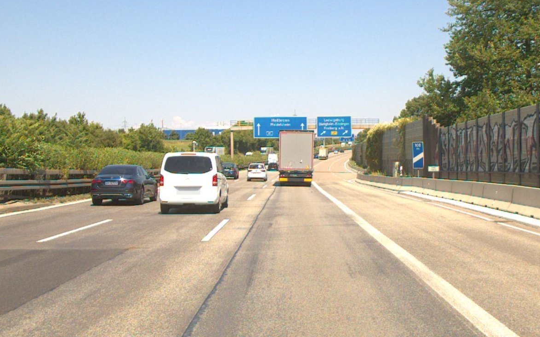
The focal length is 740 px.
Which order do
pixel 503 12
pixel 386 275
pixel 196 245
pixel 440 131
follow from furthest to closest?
pixel 503 12 → pixel 440 131 → pixel 196 245 → pixel 386 275

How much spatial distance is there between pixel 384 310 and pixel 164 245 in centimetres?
722

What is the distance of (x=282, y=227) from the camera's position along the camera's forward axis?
59.8 ft

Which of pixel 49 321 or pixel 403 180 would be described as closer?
pixel 49 321

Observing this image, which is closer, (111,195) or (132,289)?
(132,289)

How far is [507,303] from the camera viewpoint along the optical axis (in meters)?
8.37

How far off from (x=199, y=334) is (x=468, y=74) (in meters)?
38.6

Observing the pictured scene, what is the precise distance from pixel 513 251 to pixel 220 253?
5.33 m

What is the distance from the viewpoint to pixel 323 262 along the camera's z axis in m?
11.8

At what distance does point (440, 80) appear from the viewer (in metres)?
46.3

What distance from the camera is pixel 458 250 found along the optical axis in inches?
531

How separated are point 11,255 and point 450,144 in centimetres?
2826

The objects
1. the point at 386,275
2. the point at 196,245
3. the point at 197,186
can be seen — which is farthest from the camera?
the point at 197,186

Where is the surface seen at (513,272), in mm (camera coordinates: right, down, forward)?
(3577, 1462, 10739)

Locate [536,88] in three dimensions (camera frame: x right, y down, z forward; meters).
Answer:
(17.59, -5.02, 48.19)

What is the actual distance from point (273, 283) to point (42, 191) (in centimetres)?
2283

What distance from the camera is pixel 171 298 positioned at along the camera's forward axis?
8682 mm

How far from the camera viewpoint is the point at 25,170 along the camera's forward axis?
2733 centimetres

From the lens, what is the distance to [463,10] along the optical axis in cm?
4407

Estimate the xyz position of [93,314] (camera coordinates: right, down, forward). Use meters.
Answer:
(-1.84, 1.45, 7.89)

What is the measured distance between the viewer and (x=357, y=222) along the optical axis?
19992 mm

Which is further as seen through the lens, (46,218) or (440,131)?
(440,131)

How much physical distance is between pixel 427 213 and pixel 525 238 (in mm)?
7677
